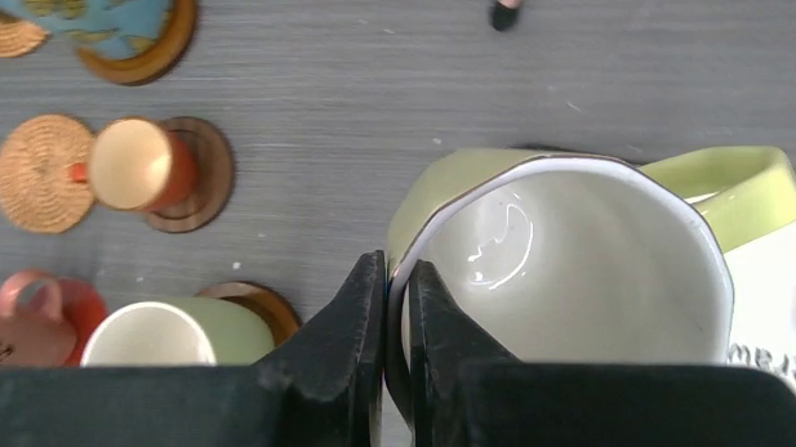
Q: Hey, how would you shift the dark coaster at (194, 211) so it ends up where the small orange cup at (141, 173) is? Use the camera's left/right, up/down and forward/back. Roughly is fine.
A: left 0.02 m, then up 0.03 m, then back 0.05 m
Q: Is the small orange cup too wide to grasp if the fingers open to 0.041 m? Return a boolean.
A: true
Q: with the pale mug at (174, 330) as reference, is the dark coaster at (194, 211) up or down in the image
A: up
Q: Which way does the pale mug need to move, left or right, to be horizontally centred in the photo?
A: right
